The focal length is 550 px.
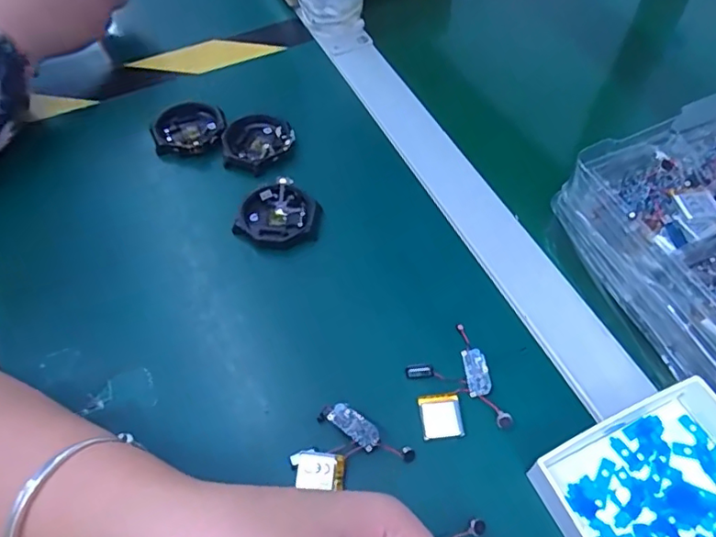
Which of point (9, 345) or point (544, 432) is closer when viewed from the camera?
point (544, 432)

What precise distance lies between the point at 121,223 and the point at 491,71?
0.82m

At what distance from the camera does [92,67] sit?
480 millimetres

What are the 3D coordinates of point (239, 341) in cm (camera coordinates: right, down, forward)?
(-7.0, 4.3, 32.5)

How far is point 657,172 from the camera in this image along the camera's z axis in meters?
0.32

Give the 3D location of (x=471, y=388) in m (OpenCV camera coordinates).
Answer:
(0.063, 0.066, 0.302)

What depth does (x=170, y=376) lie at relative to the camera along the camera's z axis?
310 millimetres

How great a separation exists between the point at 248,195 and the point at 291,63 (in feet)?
0.56

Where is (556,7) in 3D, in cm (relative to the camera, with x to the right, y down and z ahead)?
(33.7, -44.1, 93.7)

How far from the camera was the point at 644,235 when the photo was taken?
0.31 meters

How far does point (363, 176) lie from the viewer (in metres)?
0.45

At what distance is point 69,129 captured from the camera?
1.433 feet

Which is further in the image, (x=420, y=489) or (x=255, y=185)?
(x=255, y=185)

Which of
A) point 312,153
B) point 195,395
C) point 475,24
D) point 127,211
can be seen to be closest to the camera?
point 195,395

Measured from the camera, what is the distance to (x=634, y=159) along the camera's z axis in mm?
338

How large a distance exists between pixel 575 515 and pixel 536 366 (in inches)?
3.06

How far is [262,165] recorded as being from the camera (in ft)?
1.30

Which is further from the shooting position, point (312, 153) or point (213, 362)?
point (312, 153)

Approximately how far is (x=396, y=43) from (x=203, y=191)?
0.32 metres

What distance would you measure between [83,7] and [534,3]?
0.74m

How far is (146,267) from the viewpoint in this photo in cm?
35.4

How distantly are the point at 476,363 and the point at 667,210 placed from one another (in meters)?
0.14

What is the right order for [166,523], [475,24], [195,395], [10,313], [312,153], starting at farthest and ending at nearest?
[475,24] > [312,153] > [10,313] > [195,395] > [166,523]
